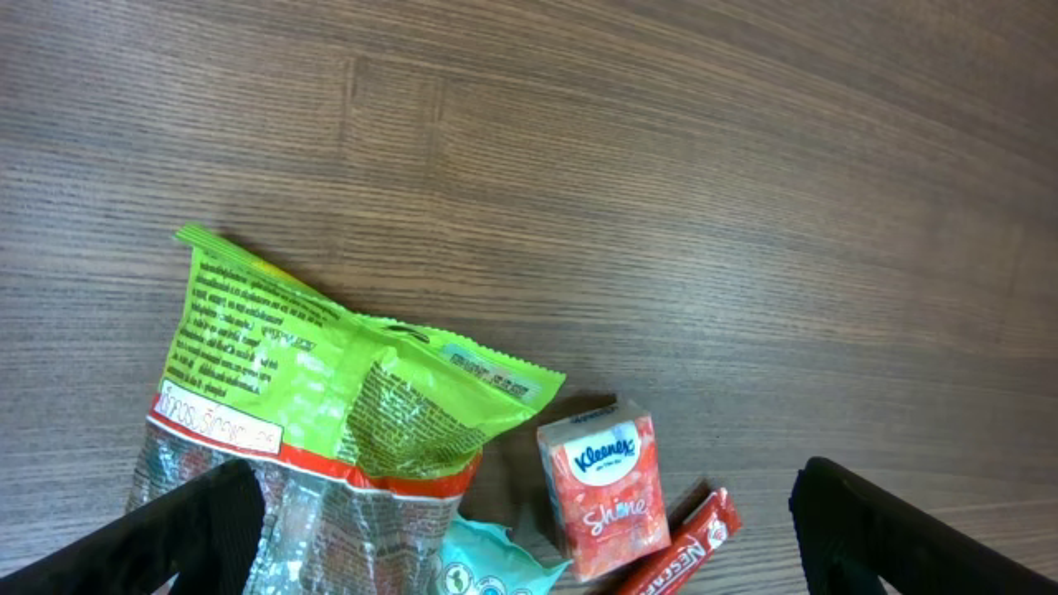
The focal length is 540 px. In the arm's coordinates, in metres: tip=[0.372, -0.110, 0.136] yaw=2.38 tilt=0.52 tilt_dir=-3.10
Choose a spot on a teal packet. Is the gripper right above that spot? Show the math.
Teal packet: pixel (486, 567)
Where the gripper would land: (417, 364)
Gap right in the image ≈ 0.030 m
Gap up in the image ≈ -0.094 m
Image right, in the arm's axes = (cos(yaw), sin(yaw)) = (cos(2.38), sin(2.38)) = (-0.724, 0.690)
Image up, in the arm's axes = (-sin(yaw), cos(yaw)) = (-0.690, -0.724)
Move = gap right * image right + gap up * image up = 0.030 * (-0.724, 0.690) + (-0.094) * (-0.690, -0.724) = (0.043, 0.089) m
Goal = tip + move = (0.372, -0.110) + (0.043, 0.089) = (0.415, -0.021) m
Distance to move = sqrt(0.043^2 + 0.089^2) = 0.099 m
Lined up (within 0.02 m)? 0.099 >= 0.02, so no
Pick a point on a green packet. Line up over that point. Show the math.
Green packet: pixel (357, 397)
Where the gripper would land: (417, 364)
Gap right in the image ≈ -0.022 m
Gap up in the image ≈ -0.009 m
Image right, in the arm's axes = (cos(yaw), sin(yaw)) = (cos(2.38), sin(2.38)) = (-0.724, 0.690)
Image up, in the arm's axes = (-sin(yaw), cos(yaw)) = (-0.690, -0.724)
Move = gap right * image right + gap up * image up = -0.022 * (-0.724, 0.690) + (-0.009) * (-0.690, -0.724) = (0.022, -0.009) m
Goal = tip + move = (0.372, -0.110) + (0.022, -0.009) = (0.394, -0.119) m
Distance to move = sqrt(0.022^2 + (-0.009)^2) = 0.024 m
Lined up to begin with (within 0.02 m)? 0.024 >= 0.02, so no
